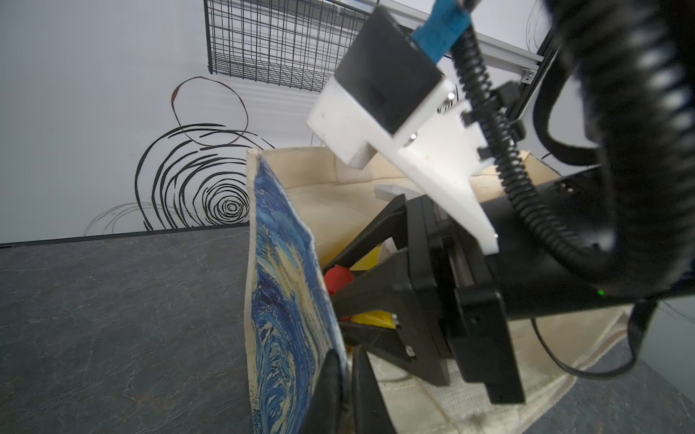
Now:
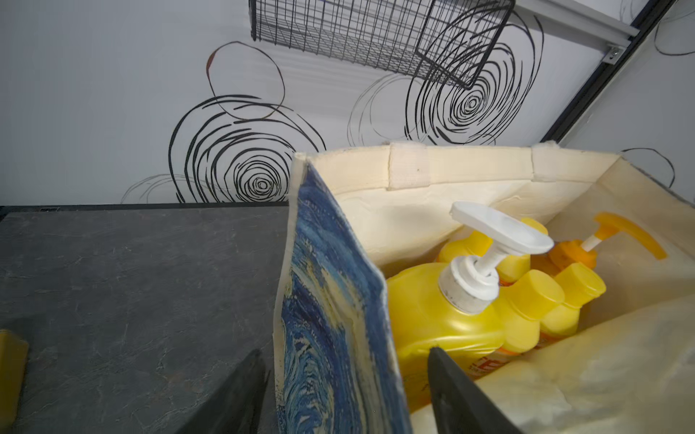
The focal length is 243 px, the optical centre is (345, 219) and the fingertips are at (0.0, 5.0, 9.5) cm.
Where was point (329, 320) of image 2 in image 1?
[285, 294]
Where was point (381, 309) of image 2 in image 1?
[311, 253]
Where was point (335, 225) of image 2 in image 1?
[280, 202]
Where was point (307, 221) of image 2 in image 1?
[264, 208]
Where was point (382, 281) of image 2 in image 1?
[310, 234]
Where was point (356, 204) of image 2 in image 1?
[308, 197]
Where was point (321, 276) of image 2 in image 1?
[276, 254]
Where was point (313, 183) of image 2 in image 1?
[264, 173]
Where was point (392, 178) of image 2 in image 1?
[339, 174]
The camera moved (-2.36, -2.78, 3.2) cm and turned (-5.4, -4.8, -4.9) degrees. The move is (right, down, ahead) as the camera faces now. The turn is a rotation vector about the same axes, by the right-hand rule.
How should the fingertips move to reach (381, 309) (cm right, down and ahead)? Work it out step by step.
Same point in image 1: (311, 253)
Lens distortion: small
Corrected for the turn = (311, 253) rotated by (5.4, 4.8, 4.9) degrees = (330, 228)
Parallax in y = 228 - 309 = -81 px
Pixels from centre = 228 - 219 = 9 px
Depth = (focal length * move down - pixels from centre * move ahead) / parallax = (243 * (-2.78) - 9 * 3.2) / (-81) = (-675.54 - 28.8) / (-81) = -704.34 / (-81) = 8.7 cm
Right of the camera ~ 1.3 cm
Down from the camera ~ 3.0 cm
Offset = (right, down, depth) - fingertips = (1.3, 3.0, 8.7) - (0.0, 5.0, 9.5) = (1.3, -2.0, -0.8) cm
If I closed now, would that point be between the fingertips? no
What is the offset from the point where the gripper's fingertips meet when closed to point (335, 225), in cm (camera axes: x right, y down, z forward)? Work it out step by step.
Same point in image 1: (280, 202)
Lens distortion: small
Corrected for the turn = (280, 202) rotated by (5.4, 4.8, 4.9) degrees = (303, 175)
Parallax in y = 175 - 225 = -50 px
Pixels from centre = 175 - 219 = -44 px
Depth = (focal length * move down - pixels from centre * move ahead) / parallax = (243 * (-2.78) - (-44) * 3.2) / (-50) = (-675.54 - (-140.8)) / (-50) = -534.74 / (-50) = 10.7 cm
Right of the camera = (x - centre x) * depth / focal length = (335 - 345) * 10.7 / 243 = -0.4 cm
Down from the camera = (y - centre y) * depth / focal length = (225 - 219) * 10.7 / 243 = 0.3 cm
Offset = (right, down, depth) - fingertips = (-0.4, 0.3, 10.7) - (0.0, 5.0, 9.5) = (-0.4, -4.7, 1.2) cm
If I closed now, would that point be between the fingertips? no
